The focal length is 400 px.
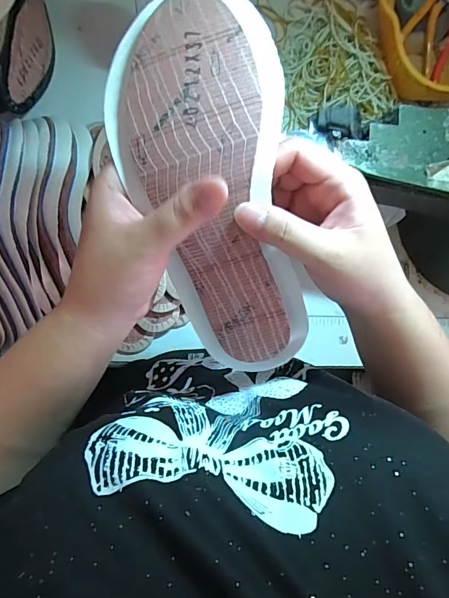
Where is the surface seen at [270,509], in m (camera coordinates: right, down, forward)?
(0.022, 0.099, 0.186)

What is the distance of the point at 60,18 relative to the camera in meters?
0.483

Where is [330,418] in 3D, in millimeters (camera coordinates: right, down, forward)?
(60, 67, 224)

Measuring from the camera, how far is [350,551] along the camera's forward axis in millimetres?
171

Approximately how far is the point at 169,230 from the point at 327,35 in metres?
0.410

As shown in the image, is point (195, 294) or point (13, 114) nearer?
point (195, 294)

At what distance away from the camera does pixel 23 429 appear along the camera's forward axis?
257 mm

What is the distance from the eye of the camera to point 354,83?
47.3 centimetres

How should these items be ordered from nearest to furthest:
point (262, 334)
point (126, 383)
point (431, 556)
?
point (431, 556) → point (262, 334) → point (126, 383)

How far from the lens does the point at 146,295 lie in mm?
249

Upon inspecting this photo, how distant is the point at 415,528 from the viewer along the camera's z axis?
17.3 centimetres

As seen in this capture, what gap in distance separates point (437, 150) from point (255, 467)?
293mm

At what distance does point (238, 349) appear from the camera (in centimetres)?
28.4

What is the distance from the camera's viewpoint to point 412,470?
0.192 metres

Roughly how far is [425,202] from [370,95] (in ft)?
0.561

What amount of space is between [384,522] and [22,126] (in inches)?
18.59

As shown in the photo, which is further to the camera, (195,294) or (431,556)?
(195,294)

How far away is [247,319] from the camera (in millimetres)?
272

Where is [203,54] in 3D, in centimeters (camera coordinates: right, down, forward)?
(-1.2, -13.5, 22.2)

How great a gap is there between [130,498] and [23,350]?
132 millimetres

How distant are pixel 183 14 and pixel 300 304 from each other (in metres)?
0.186

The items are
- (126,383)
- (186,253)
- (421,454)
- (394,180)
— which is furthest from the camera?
(126,383)

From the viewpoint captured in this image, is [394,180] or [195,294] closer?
[195,294]
